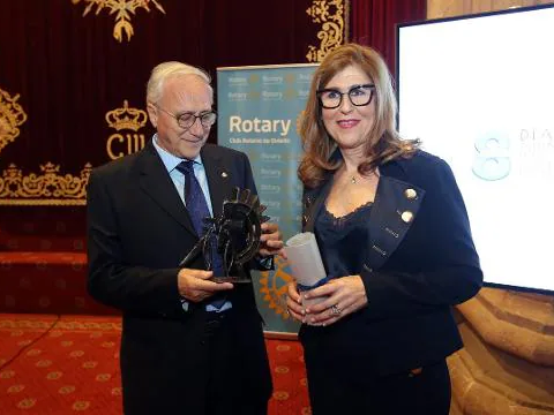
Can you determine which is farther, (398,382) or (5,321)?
(5,321)

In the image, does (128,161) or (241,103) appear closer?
(128,161)

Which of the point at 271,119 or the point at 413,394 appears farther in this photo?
the point at 271,119

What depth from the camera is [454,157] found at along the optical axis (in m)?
2.21

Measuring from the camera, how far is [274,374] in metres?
3.44

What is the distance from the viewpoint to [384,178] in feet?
4.74

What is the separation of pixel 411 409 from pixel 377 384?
12cm

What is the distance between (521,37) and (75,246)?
418 cm

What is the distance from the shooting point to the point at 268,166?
3.85 metres

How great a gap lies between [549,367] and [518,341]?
6.2 inches

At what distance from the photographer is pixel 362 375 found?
142cm

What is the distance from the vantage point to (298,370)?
3.50m

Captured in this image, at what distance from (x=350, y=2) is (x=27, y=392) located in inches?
140

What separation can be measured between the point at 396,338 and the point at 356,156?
52 centimetres

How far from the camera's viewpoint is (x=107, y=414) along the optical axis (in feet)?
9.78

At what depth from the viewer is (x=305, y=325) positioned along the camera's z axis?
5.12 feet

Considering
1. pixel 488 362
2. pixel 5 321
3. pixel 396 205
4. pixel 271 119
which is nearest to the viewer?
pixel 396 205

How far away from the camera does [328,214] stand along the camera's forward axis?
1504mm

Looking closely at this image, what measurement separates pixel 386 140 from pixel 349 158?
12 cm

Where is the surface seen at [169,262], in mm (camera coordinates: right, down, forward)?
(-346, 176, 1728)

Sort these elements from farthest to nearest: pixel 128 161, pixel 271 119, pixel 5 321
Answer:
pixel 5 321, pixel 271 119, pixel 128 161

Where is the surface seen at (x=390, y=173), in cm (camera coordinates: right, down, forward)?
(31, -9, 146)

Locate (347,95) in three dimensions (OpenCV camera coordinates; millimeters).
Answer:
(192, -304, 1447)
